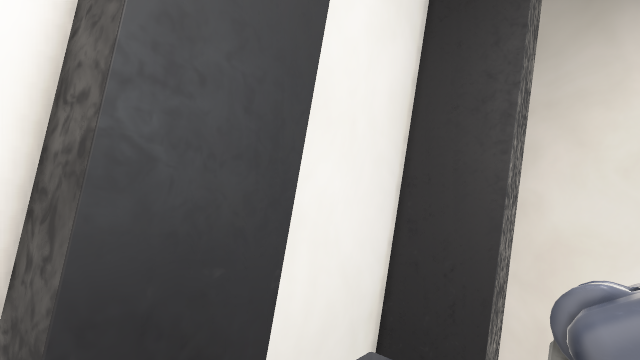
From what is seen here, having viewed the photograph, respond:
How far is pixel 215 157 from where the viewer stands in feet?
1.360

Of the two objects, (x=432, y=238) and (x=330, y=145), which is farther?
(x=432, y=238)

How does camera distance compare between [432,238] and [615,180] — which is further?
[615,180]

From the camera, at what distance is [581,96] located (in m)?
1.576

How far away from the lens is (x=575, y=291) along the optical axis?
0.730 feet

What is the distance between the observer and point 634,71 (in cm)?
148.8

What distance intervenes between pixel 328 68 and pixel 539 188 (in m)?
1.320

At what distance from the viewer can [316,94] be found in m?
0.758

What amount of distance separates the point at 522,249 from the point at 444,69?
3.112 ft

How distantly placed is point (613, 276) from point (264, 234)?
1601 millimetres

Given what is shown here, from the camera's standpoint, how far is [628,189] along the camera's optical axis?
1435mm

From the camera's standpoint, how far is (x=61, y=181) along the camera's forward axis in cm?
32.5

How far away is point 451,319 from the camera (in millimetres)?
1066

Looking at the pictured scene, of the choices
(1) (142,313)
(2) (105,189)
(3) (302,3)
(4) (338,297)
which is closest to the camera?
(2) (105,189)

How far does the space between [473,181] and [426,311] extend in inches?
17.30

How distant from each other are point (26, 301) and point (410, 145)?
1.108 metres

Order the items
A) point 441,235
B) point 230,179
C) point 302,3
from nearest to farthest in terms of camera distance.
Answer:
point 230,179 → point 302,3 → point 441,235

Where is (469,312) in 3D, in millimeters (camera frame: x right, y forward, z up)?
(448, 1043, -397)

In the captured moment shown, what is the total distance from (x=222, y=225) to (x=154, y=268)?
0.308 feet

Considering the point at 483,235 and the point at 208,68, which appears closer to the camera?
the point at 208,68

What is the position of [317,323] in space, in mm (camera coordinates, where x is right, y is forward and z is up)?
(-6, 851, -351)

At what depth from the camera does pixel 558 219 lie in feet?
5.074

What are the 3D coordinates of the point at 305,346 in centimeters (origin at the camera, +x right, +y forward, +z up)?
(-3.4, 81.6, -39.1)
